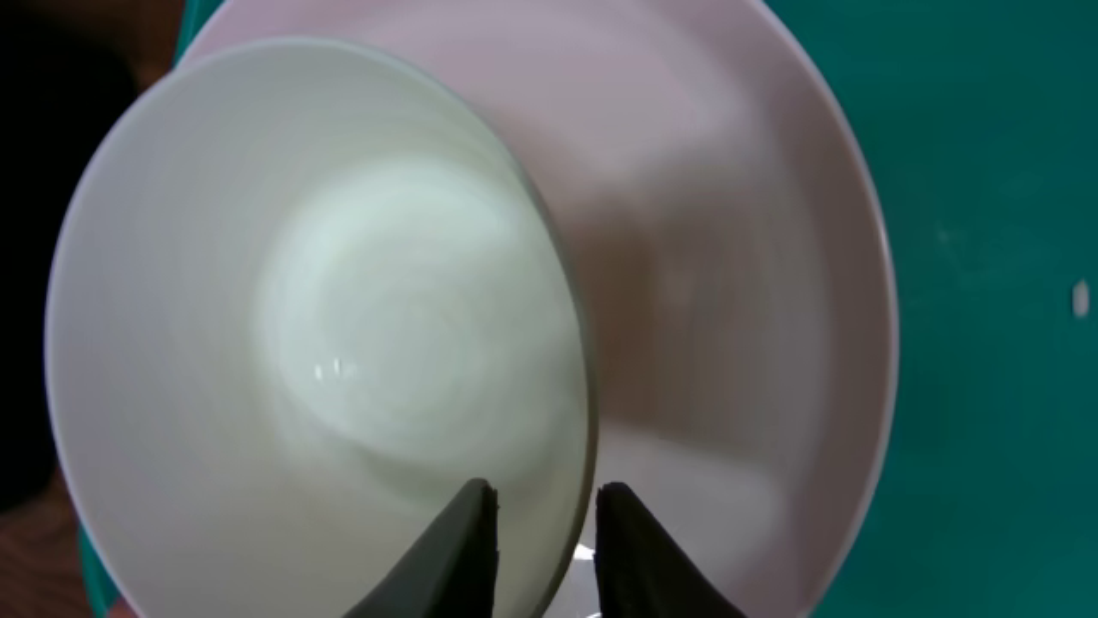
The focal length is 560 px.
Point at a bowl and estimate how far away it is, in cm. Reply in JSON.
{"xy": [328, 345], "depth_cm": 14.8}
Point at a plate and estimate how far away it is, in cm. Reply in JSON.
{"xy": [738, 258], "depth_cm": 11.9}
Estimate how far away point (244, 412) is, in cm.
14.1
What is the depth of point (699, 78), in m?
0.119
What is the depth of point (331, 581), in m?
0.126
